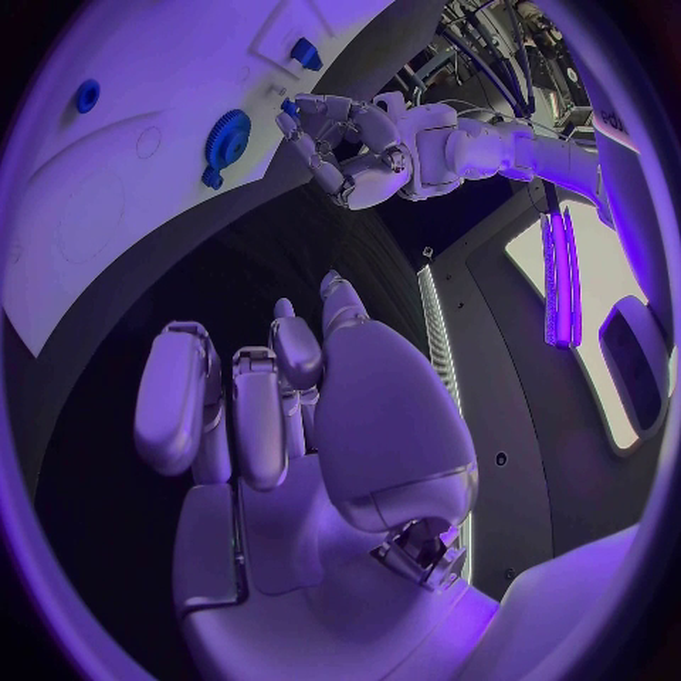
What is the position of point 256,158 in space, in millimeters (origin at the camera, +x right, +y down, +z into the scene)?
(-128, -234, 238)

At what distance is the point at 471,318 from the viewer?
196.1 cm

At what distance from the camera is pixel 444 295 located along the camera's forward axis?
97.45 inches

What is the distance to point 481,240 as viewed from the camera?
2287mm

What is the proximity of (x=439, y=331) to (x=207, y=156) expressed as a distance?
2654 mm

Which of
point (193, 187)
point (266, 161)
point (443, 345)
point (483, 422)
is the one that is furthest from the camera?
point (443, 345)

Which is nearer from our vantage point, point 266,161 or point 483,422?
point 266,161

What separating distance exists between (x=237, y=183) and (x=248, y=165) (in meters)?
0.03

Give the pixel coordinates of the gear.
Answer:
[227,139]

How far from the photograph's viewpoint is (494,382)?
1.44 meters

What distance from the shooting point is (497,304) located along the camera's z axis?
5.662 feet

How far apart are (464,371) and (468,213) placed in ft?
7.22

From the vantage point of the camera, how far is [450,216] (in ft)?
8.29

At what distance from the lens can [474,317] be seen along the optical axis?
1.93 metres

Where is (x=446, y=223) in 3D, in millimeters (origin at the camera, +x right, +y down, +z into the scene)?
(1833, -1535, 2615)

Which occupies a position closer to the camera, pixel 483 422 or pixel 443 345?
pixel 483 422

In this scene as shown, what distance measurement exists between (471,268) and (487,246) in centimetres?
42.3

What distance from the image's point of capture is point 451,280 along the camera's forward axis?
2490 mm
